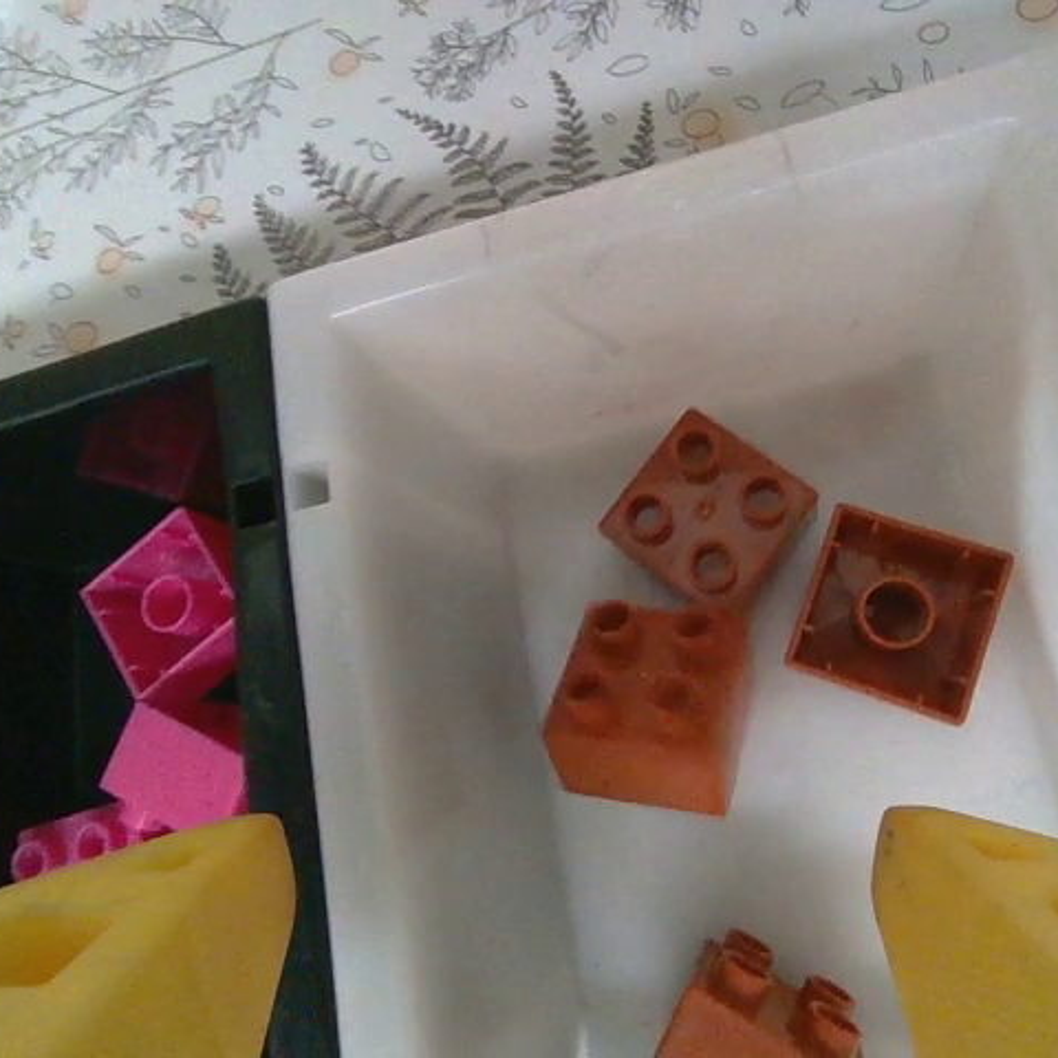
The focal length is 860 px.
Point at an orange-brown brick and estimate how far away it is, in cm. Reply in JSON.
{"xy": [646, 717], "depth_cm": 15.6}
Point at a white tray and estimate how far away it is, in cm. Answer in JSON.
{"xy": [907, 287], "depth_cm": 14.7}
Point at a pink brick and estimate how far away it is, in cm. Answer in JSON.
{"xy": [177, 765], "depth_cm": 17.3}
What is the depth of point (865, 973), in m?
0.164
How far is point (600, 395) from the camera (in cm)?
17.0
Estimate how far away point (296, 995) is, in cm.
11.3
